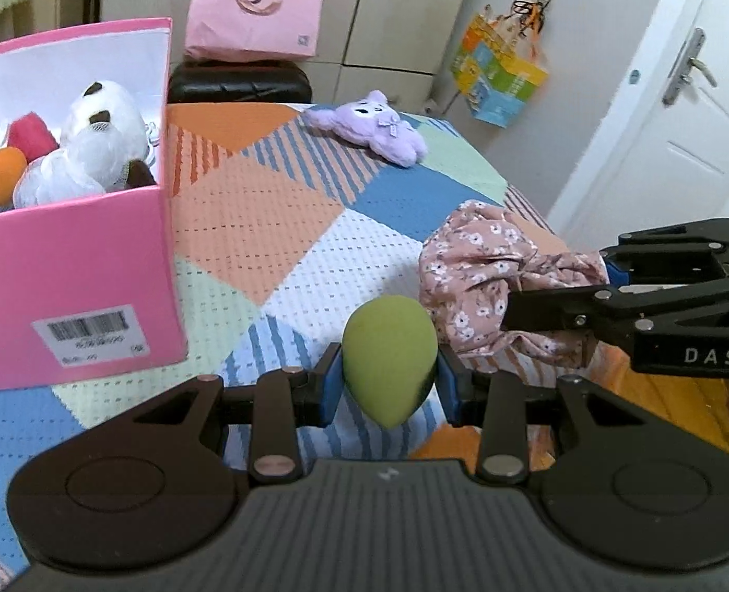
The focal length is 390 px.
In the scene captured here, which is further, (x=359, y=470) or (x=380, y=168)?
(x=380, y=168)

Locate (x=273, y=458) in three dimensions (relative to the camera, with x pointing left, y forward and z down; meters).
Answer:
(0.017, 0.067, 0.030)

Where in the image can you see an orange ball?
(1, 177)

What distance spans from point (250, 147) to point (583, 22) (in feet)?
2.678

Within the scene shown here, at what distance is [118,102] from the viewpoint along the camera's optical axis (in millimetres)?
223

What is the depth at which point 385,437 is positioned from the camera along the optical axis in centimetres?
19.0

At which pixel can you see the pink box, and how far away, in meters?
(69, 273), 0.112 meters

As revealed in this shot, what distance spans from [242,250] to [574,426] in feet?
0.749

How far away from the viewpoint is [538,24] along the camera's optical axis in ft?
2.324

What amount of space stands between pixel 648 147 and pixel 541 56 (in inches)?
14.14

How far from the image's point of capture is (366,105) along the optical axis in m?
0.368

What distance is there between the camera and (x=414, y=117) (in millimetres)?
484

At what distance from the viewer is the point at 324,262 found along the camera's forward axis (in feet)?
0.862

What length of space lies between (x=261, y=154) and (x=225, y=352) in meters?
0.209

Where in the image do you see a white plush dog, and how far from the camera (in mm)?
(124, 111), 228 mm

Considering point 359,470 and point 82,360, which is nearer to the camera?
point 359,470

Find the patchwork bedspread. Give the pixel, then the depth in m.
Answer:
[298,210], 0.292 m

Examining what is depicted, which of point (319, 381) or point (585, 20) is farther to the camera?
point (585, 20)

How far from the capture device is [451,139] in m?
0.461

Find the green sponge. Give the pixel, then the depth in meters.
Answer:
(388, 357), 0.136 meters

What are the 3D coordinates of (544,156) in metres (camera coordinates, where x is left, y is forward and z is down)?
(-0.434, 0.825, -0.332)

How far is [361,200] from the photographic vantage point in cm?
32.0
